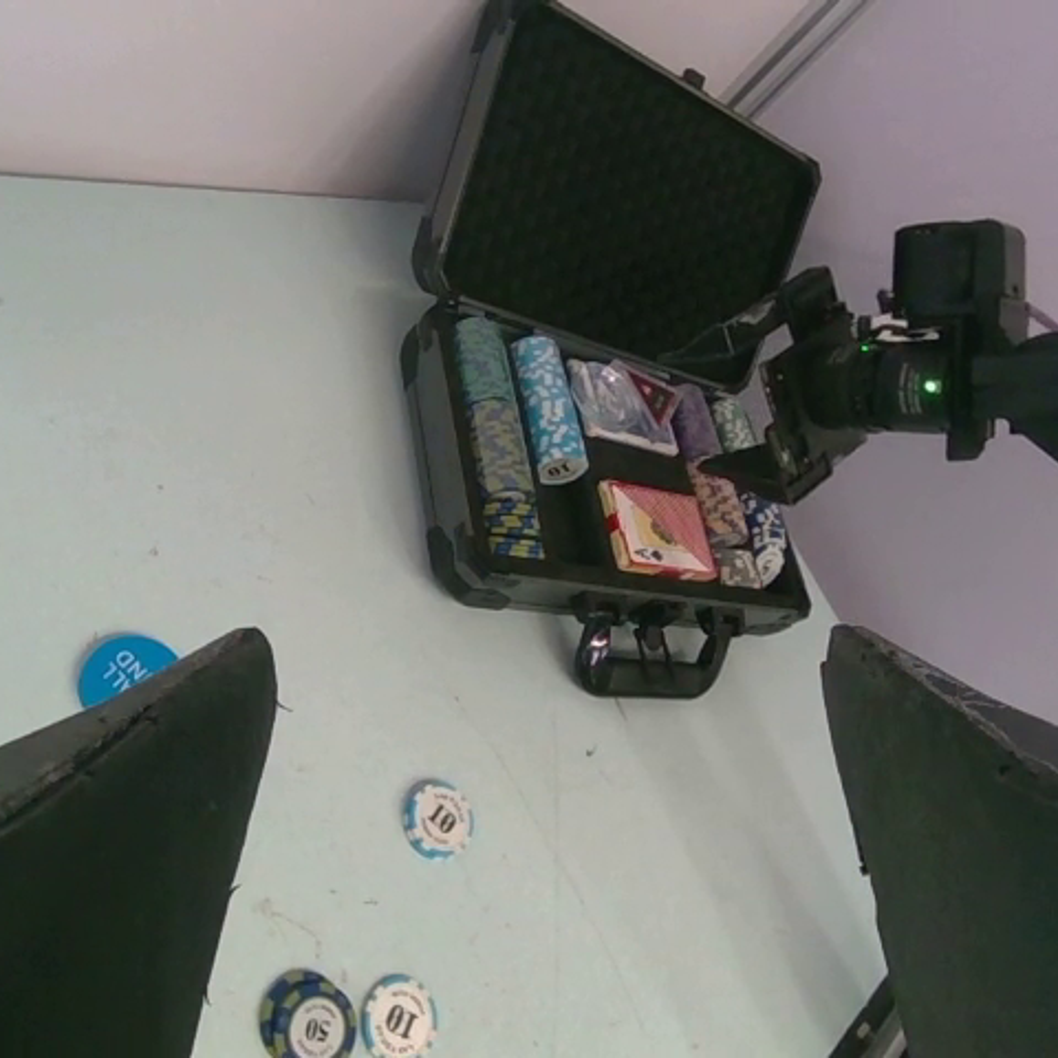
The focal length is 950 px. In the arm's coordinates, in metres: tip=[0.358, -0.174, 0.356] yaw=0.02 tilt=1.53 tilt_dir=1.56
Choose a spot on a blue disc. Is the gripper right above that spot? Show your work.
Blue disc: at (113, 662)
Spot straight below the gripper: (35, 994)
Offset right in the picture ≈ -0.009 m (as if seen from straight overhead; perspective puts the point's pixel right of the landing spot)
Offset up in the picture ≈ 0.145 m
Picture right, in the arm's axes = (cos(yaw), sin(yaw)) = (cos(0.02), sin(0.02)) = (1.000, 0.020)
Picture up, in the arm's axes = (-sin(yaw), cos(yaw)) = (-0.020, 1.000)
Move = offset right × picture right + offset up × picture up = -0.009 × (1.000, 0.020) + 0.145 × (-0.020, 1.000) = (-0.012, 0.145) m
Target = tip + move = (0.358, -0.174) + (-0.012, 0.145) = (0.346, -0.029) m
Length of the move = √((-0.012)² + 0.145²) = 0.145 m
Lined up (within 0.02 m)? 0.145 ≥ 0.02, so no
